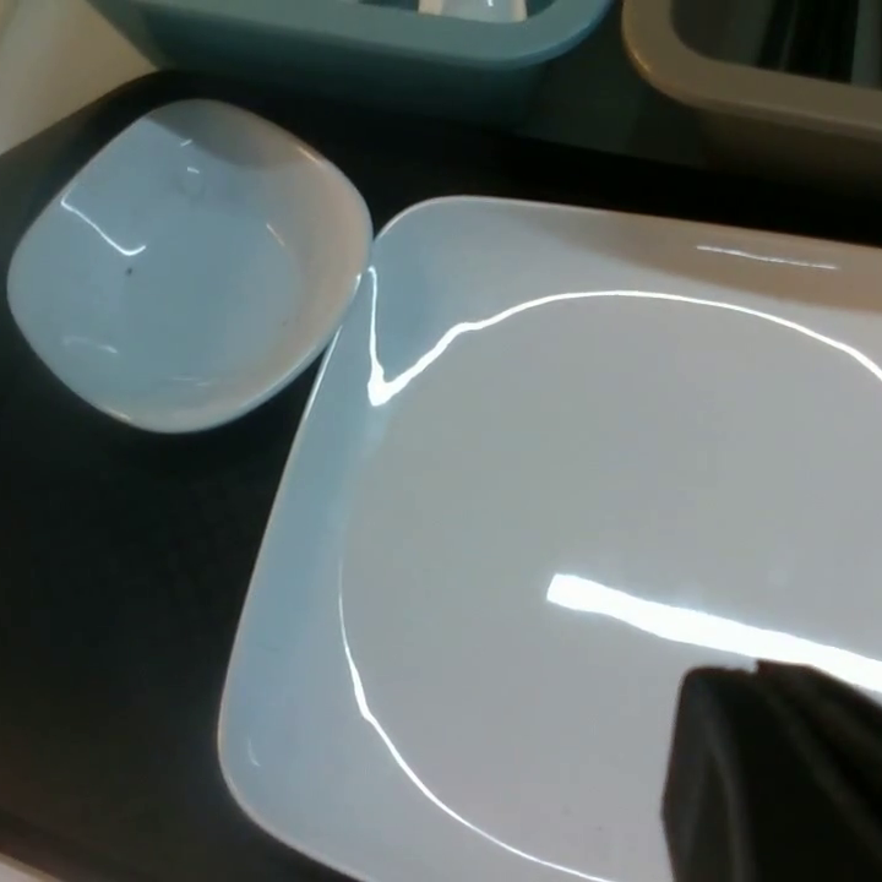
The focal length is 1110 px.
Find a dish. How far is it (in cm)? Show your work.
Location: (191, 259)
Endpoints: (73, 389), (311, 151)
Span in the image = sqrt((311 - 73)**2 + (389 - 151)**2) = 337 px
Actual span ~ 12.7 cm
Distance from the camera = focal length * actual span / span in the image = 1110 * 12.7 / 337 = 41.8 cm
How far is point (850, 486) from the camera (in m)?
0.36
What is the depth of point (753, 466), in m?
0.37
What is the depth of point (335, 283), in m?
0.41
